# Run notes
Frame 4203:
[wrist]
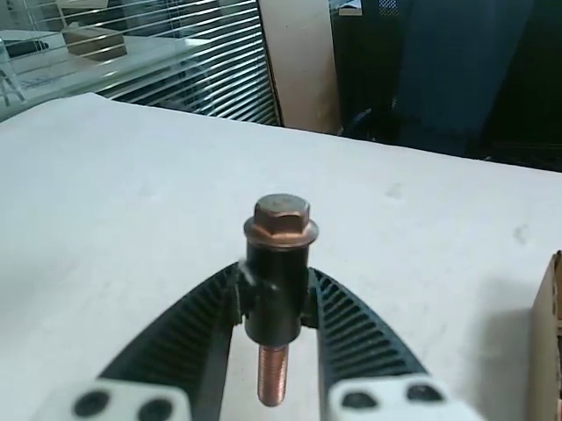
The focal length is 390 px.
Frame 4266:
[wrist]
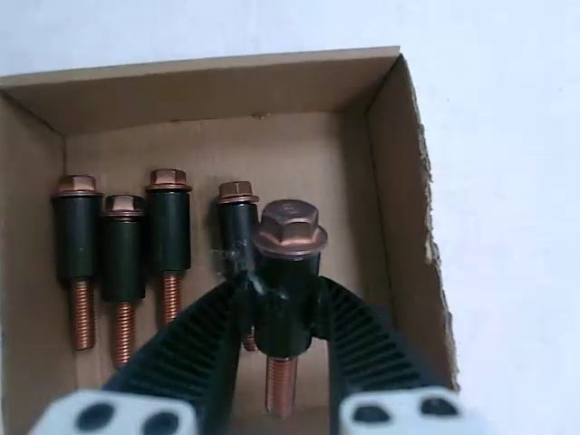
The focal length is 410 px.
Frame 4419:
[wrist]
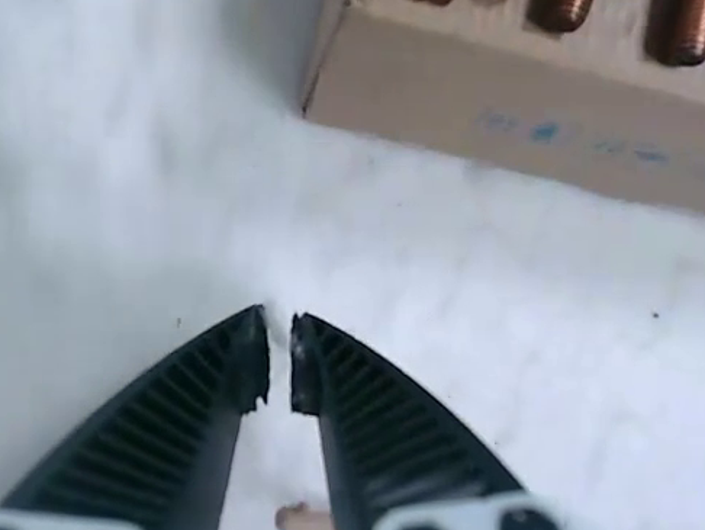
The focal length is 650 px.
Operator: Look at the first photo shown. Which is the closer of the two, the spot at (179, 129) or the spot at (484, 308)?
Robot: spot at (484, 308)
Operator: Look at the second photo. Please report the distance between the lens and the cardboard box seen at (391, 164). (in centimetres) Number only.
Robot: 17.7
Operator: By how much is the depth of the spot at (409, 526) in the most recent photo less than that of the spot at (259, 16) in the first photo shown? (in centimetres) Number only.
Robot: 88.5
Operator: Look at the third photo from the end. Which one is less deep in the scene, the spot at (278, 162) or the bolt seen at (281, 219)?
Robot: bolt seen at (281, 219)
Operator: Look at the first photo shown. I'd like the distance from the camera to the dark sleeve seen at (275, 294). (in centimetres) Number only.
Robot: 11.8
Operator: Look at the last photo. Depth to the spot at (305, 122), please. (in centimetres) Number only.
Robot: 17.2
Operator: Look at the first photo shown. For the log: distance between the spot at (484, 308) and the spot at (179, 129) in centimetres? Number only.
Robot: 42.4
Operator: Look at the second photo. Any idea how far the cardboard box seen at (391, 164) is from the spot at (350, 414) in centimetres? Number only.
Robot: 12.1
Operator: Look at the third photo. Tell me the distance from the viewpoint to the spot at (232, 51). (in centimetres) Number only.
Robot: 16.5
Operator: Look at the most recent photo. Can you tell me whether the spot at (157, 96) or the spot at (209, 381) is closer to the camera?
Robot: spot at (209, 381)
